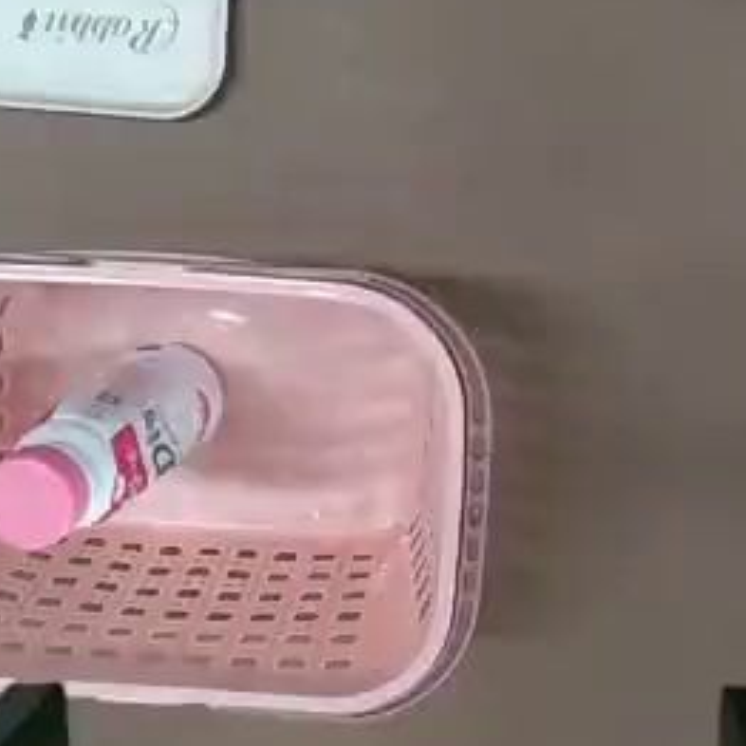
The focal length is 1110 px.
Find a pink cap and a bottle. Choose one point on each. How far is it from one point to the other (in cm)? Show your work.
Pink cap: at (35, 496), depth: about 43.5 cm
Bottle: at (123, 434), depth: about 48.5 cm
Offset in the image plane: about 2.9 cm
Depth offset = 48.5 - 43.5 = 5.0 cm
Straight-line distance = sqrt(offset in the image plane^2 + depth offset^2) = sqrt(2.9^2 + 5.0^2) = 5.8 cm
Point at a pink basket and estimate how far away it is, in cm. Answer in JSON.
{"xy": [294, 570], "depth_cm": 61.2}
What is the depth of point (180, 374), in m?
0.586
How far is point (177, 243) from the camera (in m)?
0.627
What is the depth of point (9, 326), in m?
0.613
